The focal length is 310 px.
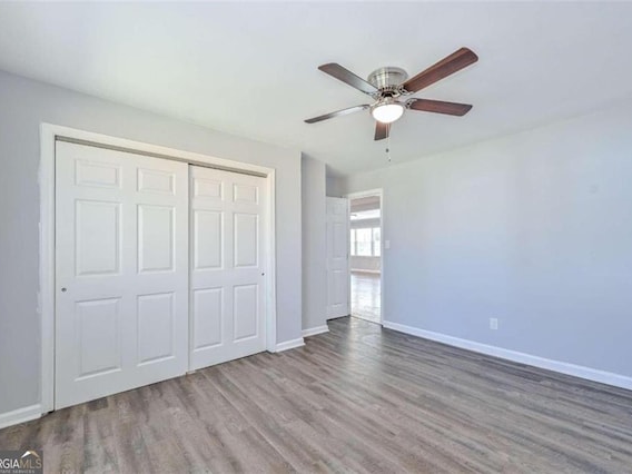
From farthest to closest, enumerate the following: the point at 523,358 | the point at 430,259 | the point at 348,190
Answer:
the point at 348,190 > the point at 430,259 > the point at 523,358

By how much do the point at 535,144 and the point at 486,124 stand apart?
62cm

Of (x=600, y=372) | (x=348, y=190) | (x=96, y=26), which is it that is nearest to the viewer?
(x=96, y=26)

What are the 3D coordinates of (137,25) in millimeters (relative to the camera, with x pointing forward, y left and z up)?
(1717, 974, 1162)

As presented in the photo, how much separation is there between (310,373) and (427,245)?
89.6 inches

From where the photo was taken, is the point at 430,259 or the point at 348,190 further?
the point at 348,190

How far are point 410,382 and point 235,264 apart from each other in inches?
84.5

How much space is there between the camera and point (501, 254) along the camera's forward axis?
3367 mm

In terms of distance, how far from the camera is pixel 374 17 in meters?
1.61

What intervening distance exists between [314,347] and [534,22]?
3.51 meters

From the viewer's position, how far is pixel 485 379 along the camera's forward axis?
2783 mm

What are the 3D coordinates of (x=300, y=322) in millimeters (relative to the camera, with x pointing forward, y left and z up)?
(3898, 182, -1082)

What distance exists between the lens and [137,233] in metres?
2.78

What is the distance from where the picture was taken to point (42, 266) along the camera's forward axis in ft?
7.65

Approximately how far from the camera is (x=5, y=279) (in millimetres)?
2200

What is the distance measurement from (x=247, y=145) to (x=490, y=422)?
10.9 ft

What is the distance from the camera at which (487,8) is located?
1.53 metres

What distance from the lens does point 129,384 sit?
272 cm

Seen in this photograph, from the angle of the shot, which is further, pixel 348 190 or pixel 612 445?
pixel 348 190

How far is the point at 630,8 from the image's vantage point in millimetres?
1518

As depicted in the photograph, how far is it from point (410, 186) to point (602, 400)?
2.99 meters

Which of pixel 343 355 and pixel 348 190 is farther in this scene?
pixel 348 190

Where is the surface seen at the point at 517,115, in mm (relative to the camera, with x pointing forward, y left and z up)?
(2758, -1880, 1132)
